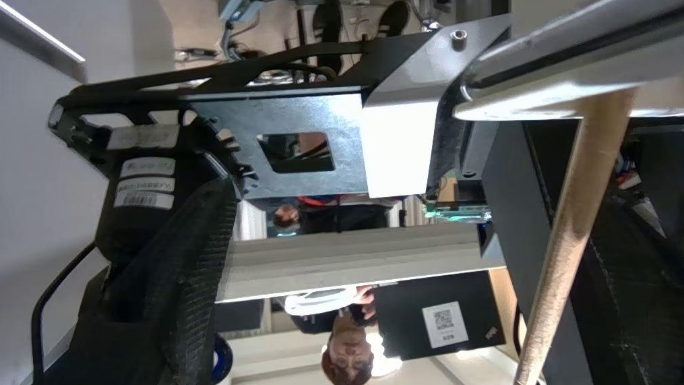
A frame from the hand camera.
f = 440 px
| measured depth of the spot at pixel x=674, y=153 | 26.6 centimetres |
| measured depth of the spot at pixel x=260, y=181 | 37.2 centimetres |
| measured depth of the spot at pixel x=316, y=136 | 31.7 centimetres |
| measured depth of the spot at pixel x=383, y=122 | 28.8 centimetres |
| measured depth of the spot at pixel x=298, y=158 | 34.3 centimetres |
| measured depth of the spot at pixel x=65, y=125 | 31.3 centimetres |
